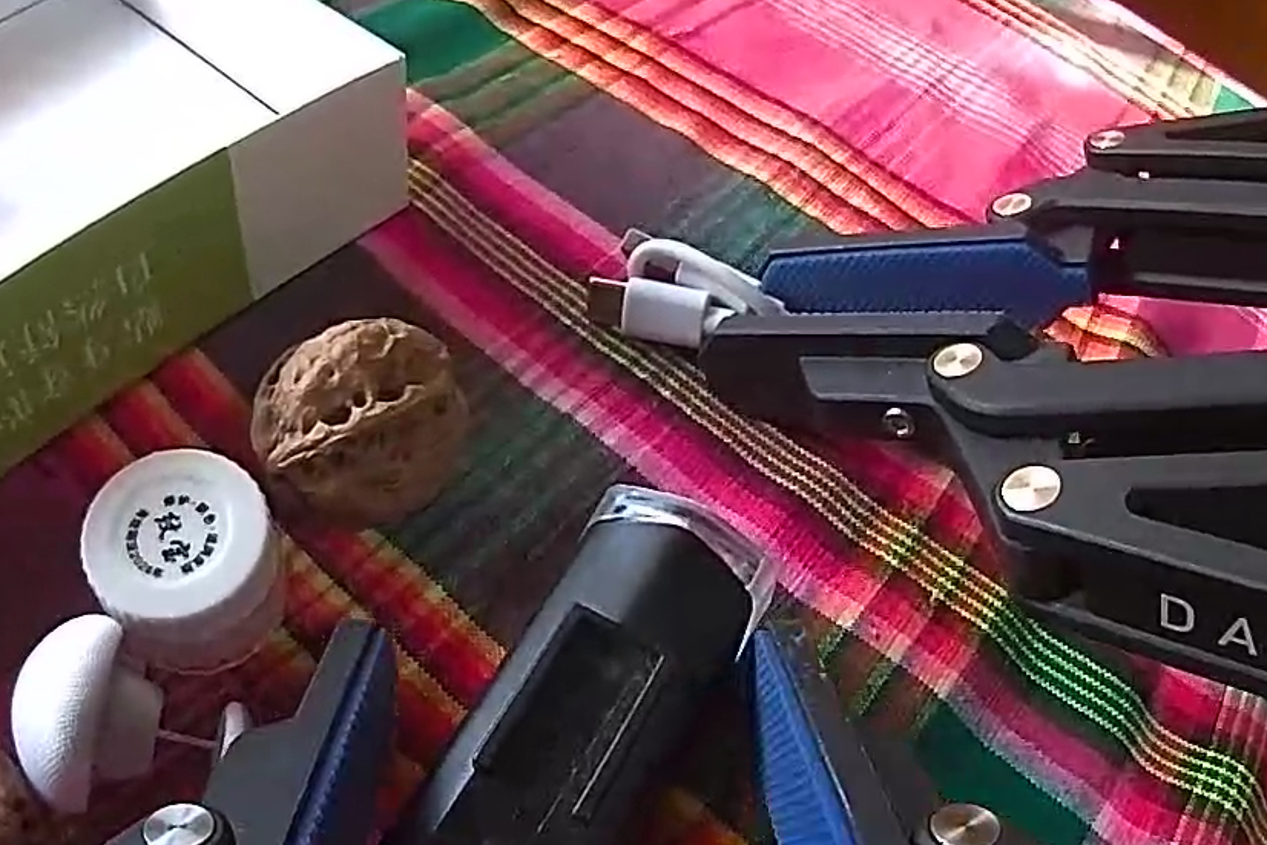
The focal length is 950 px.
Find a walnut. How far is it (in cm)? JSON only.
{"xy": [362, 419], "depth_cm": 12.2}
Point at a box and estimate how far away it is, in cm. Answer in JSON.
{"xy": [158, 128], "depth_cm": 18.8}
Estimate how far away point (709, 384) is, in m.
0.157
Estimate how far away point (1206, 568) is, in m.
0.078
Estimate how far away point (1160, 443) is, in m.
0.098
